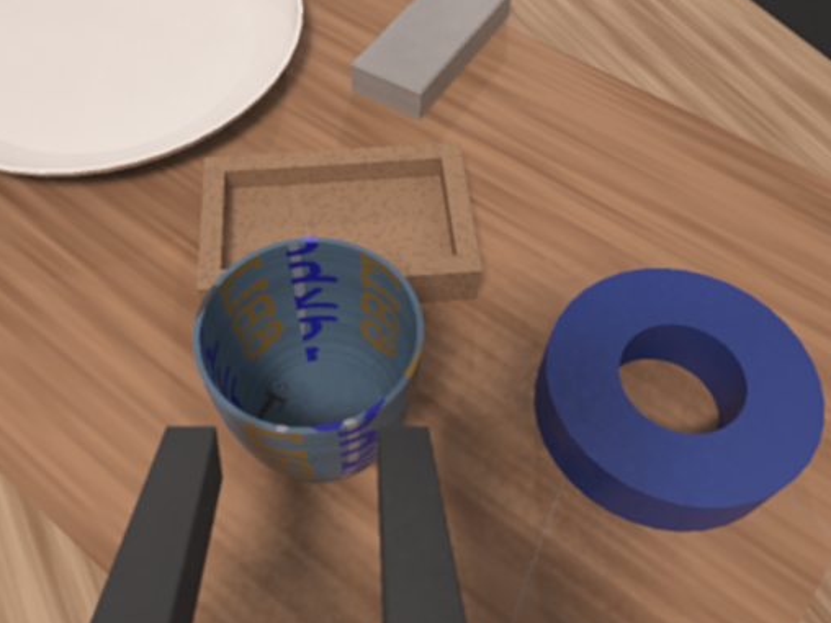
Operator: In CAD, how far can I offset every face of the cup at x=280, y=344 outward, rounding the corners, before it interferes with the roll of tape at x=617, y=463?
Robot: roughly 3 centimeters
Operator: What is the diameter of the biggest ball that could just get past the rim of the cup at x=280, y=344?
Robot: roughly 5 centimeters
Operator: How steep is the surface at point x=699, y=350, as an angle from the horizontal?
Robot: roughly 90°
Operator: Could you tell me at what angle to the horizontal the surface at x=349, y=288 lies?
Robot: roughly 87°
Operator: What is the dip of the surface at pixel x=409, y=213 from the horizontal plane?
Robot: roughly 0°
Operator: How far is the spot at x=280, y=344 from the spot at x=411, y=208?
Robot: roughly 7 centimeters
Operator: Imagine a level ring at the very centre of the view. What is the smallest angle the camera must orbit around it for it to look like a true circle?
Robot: roughly 33°
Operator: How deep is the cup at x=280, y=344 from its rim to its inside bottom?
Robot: roughly 5 centimeters
